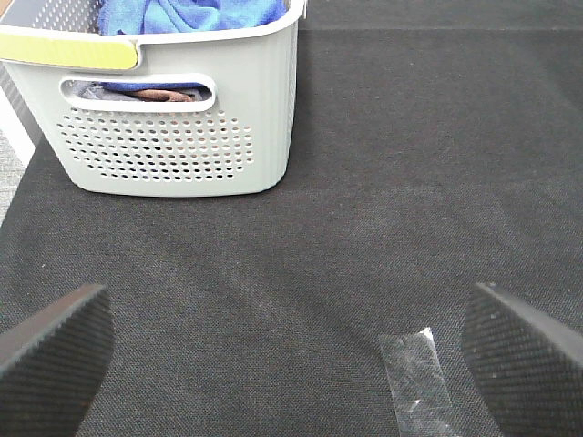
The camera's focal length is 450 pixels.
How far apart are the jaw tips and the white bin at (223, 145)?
Approx. 30.6 cm.
